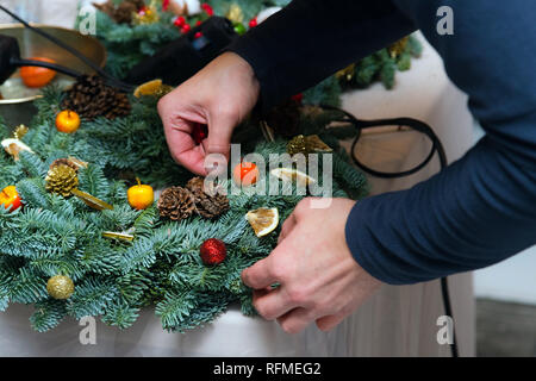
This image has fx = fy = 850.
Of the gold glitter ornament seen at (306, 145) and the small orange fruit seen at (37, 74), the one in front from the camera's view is the gold glitter ornament.
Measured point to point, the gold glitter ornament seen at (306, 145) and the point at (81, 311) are 13.0 inches apart.
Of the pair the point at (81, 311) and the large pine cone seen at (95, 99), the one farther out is the large pine cone seen at (95, 99).
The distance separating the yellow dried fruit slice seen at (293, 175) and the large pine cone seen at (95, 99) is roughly 11.5 inches.
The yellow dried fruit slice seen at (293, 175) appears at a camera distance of 39.3 inches.
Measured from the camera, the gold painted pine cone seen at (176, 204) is 38.0 inches away.
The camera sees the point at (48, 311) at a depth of 37.2 inches.
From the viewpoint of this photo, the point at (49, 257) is 36.4 inches away.
